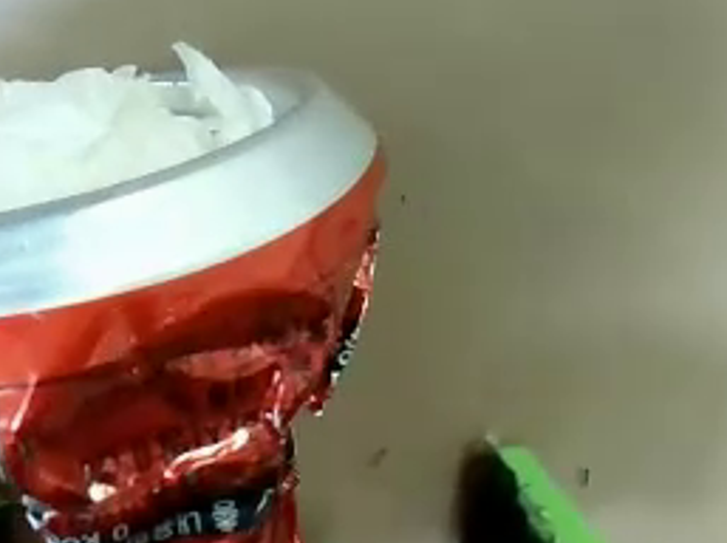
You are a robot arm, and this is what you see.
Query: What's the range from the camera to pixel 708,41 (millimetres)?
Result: Approximately 121 millimeters.
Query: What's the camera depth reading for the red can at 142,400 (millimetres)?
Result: Approximately 87 millimeters.
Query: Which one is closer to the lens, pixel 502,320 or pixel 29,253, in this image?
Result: Pixel 29,253.
